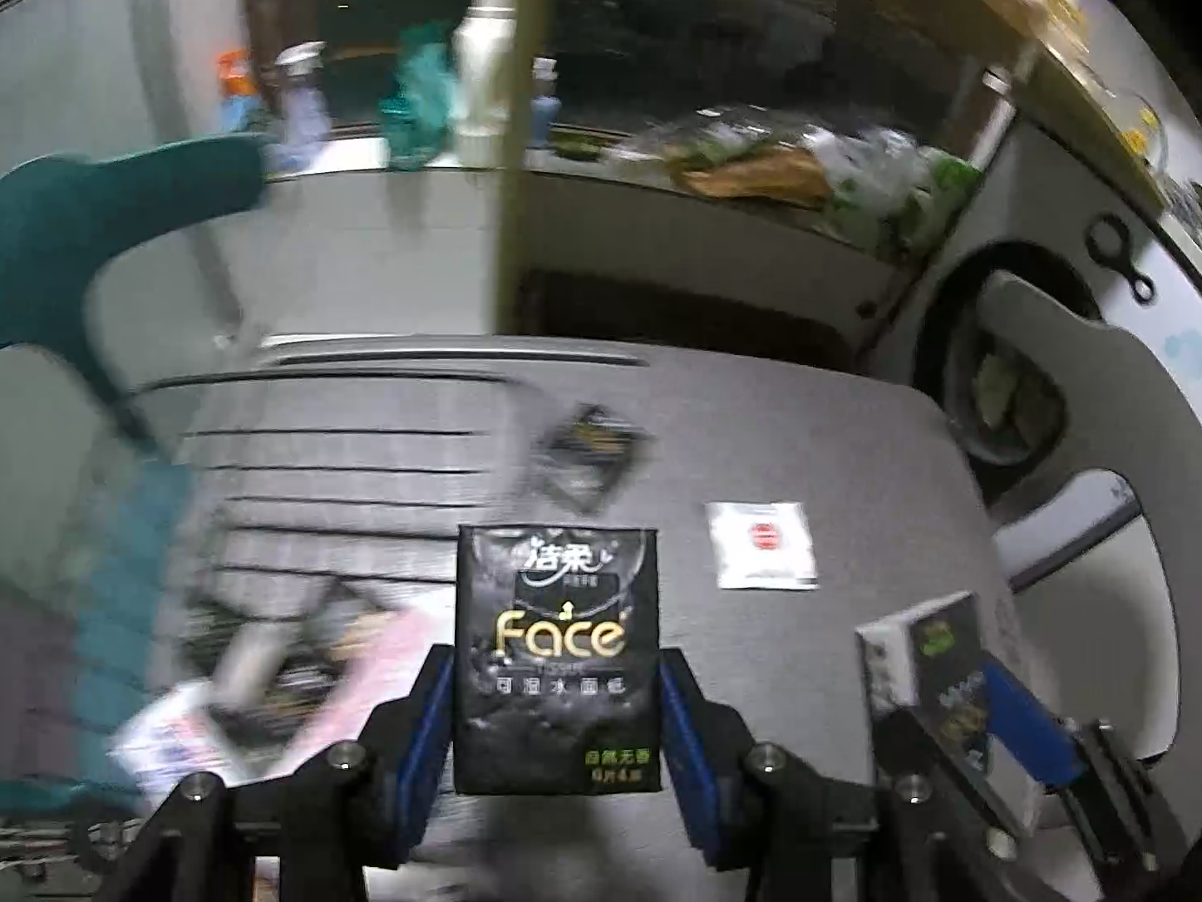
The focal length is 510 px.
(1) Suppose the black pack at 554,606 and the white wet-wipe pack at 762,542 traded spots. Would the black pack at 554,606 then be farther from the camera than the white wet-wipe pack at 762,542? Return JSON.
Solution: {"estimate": "yes"}
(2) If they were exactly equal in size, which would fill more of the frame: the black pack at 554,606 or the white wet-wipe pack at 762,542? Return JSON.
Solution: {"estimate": "the black pack"}
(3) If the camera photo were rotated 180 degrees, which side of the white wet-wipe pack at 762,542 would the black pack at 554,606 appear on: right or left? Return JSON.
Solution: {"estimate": "right"}
